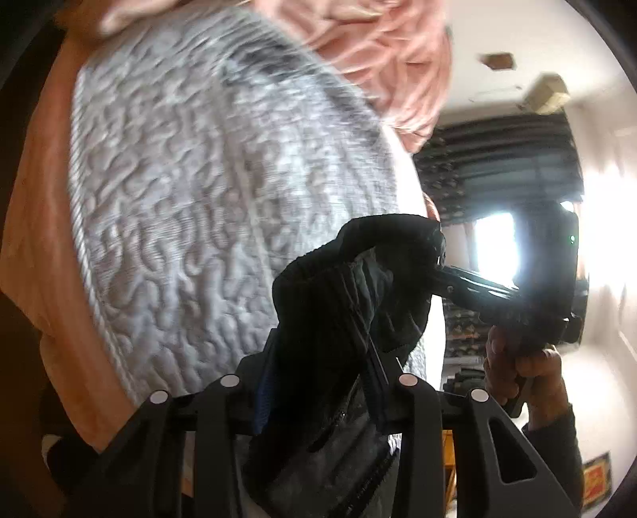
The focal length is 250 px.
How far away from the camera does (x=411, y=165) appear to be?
1214mm

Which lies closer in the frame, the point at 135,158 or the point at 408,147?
the point at 135,158

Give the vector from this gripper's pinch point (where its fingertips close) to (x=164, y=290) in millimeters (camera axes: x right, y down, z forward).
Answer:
(-103, -22, 9)

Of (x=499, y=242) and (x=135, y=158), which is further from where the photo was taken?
(x=499, y=242)

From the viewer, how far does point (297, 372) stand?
109mm

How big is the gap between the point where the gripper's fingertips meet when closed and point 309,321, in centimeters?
2.8

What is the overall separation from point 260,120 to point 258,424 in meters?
0.270

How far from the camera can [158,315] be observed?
133mm

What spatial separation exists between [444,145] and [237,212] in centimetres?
322.2

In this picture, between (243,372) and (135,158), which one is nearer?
(243,372)

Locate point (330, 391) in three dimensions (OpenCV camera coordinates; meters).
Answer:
(0.005, 0.057, 0.107)

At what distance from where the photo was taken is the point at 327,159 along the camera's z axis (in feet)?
1.062

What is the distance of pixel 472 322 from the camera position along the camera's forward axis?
2.960 metres

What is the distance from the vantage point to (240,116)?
205mm

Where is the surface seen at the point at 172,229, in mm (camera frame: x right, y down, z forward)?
(-105, -30, 151)

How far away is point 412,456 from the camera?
1.76 inches

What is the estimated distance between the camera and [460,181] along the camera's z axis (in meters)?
2.556

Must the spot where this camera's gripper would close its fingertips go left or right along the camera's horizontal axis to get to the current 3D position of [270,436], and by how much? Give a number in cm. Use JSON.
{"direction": "left", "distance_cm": 2.6}

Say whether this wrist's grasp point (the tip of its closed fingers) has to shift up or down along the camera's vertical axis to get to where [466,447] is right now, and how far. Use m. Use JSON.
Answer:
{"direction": "down", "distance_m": 0.018}

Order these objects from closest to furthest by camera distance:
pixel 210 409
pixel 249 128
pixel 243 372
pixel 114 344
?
pixel 210 409 → pixel 243 372 → pixel 114 344 → pixel 249 128

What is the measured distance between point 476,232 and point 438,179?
85.9 cm

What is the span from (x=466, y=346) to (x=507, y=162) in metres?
2.659

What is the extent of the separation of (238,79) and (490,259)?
3549mm

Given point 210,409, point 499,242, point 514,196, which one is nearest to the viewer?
point 210,409

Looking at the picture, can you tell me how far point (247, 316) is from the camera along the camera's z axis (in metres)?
0.193

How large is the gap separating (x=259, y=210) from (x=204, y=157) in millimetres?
71

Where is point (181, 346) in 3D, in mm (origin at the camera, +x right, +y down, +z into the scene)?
(-94, 51, 143)
